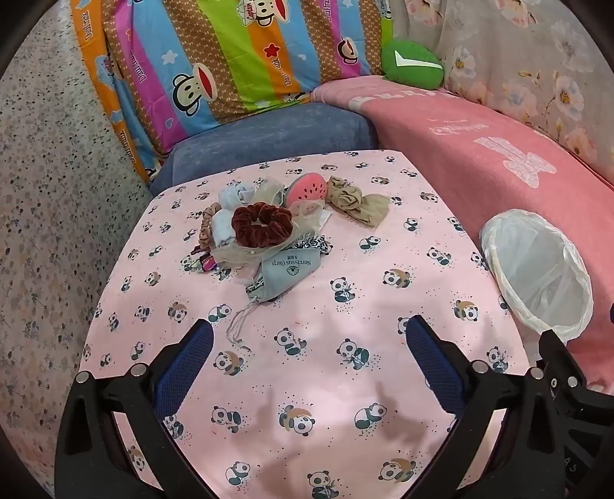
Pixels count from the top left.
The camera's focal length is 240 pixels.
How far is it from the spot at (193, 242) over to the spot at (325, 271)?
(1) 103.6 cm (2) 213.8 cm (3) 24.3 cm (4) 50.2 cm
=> 3
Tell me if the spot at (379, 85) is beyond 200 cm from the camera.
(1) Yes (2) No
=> 2
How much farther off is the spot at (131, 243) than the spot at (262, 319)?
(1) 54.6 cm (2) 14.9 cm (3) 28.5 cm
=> 2
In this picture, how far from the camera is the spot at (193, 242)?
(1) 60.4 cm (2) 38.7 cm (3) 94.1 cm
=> 2
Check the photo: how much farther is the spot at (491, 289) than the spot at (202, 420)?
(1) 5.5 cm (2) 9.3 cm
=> 1
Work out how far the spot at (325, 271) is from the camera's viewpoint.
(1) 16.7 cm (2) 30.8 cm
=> 2
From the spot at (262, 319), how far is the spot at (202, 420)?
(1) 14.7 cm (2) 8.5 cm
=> 1
